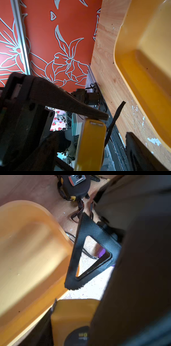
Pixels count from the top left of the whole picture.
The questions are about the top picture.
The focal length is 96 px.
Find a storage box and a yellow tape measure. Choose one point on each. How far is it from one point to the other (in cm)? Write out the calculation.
Storage box: at (137, 83), depth ≈ 20.1 cm
Yellow tape measure: at (90, 145), depth ≈ 8.6 cm
Gap in the image plane ≈ 10.8 cm
Depth gap = 20.1 − 8.6 = 11.5 cm
Straight-line distance = √(gap in the image plane² + depth gap²) = √(10.8² + 11.5²) = 15.8 cm
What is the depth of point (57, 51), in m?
0.64
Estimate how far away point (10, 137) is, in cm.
7.7
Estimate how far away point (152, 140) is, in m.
0.21
